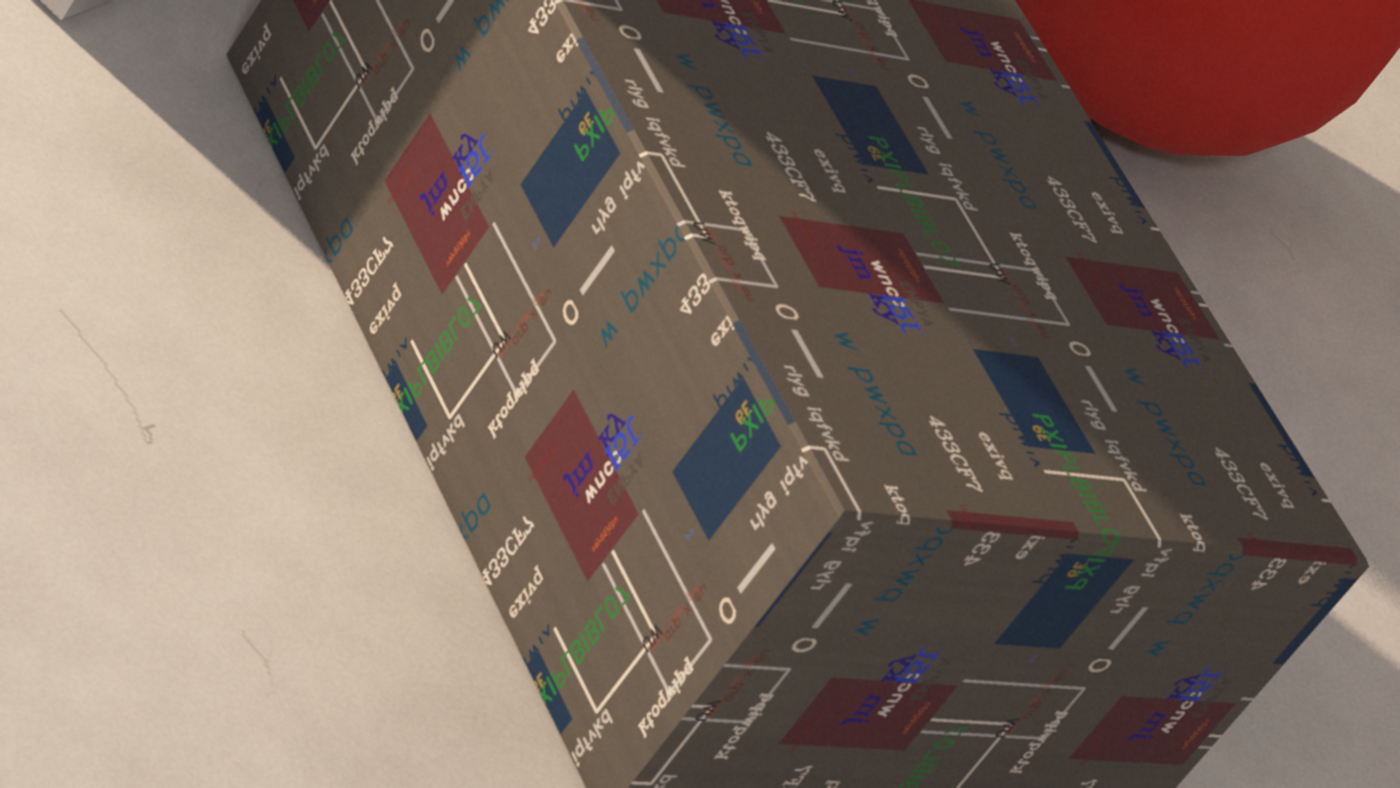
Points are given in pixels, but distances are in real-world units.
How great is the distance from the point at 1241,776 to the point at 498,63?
173 millimetres

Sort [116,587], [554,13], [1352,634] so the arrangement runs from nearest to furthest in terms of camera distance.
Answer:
[116,587]
[554,13]
[1352,634]

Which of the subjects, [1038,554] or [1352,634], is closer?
[1038,554]

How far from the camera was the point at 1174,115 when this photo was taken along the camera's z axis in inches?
35.07

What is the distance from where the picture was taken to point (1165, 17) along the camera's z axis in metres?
0.88

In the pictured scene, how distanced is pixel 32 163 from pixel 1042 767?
0.574 feet

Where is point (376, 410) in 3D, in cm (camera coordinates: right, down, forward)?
(-4.8, 0.2, 73.2)

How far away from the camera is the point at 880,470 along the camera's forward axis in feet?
2.19

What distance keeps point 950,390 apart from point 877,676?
42mm

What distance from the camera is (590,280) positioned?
702mm

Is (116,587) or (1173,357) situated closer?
(116,587)

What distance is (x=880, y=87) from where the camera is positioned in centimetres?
74.6

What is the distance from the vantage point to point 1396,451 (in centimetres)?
89.3

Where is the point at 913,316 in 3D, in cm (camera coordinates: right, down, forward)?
(3.1, -1.1, 70.2)

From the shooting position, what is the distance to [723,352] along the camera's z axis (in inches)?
26.67

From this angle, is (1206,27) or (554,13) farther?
(1206,27)

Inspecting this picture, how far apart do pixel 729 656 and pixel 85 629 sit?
87 mm

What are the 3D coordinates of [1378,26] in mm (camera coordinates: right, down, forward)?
(123, -67, 889)

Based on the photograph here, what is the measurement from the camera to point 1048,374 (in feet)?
2.33

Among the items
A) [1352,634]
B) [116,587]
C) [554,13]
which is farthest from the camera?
[1352,634]

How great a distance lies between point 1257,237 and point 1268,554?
222 mm

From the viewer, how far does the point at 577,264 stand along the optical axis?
27.72 inches

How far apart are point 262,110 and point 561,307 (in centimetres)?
8.5
